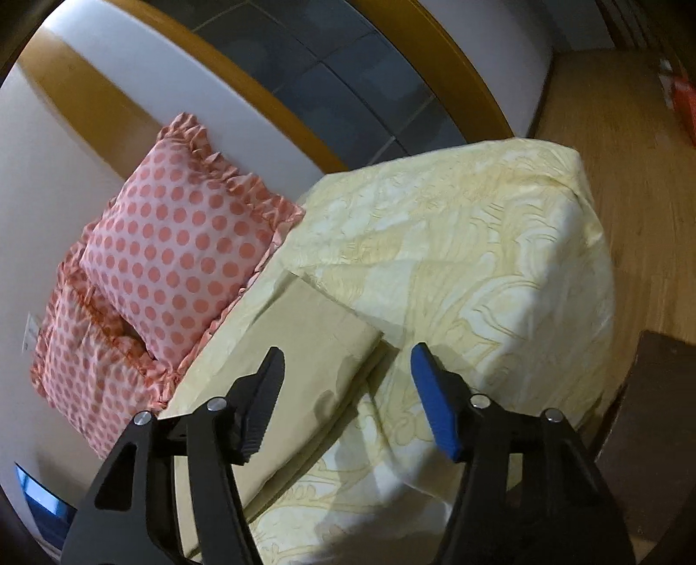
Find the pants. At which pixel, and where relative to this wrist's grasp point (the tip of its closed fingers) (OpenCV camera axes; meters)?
[313, 339], offset (-0.023, -0.001, 0.041)

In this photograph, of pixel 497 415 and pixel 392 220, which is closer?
pixel 497 415

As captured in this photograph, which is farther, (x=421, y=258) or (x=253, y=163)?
(x=253, y=163)

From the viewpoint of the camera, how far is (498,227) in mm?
132

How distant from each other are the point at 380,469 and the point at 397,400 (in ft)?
0.111

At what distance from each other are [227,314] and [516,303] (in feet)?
1.378

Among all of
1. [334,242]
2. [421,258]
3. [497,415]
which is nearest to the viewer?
[497,415]

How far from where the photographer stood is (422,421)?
0.099m

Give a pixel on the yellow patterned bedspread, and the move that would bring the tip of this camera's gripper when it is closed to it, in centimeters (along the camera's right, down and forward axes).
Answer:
(479,244), offset (7.2, -6.0, 0.8)

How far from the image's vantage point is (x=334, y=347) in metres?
0.151

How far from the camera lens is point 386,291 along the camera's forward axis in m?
0.168

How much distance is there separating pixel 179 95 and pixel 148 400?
73.8 cm

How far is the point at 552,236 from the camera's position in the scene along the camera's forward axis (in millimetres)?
105

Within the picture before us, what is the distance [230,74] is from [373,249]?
0.685 m

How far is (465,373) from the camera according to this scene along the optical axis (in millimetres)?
104

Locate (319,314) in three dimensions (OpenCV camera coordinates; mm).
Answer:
(-19, 20, 183)

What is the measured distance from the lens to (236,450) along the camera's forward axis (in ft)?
0.205

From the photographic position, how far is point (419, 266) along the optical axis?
16.0 centimetres

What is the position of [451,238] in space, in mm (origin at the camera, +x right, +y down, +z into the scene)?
(63, -28, 154)
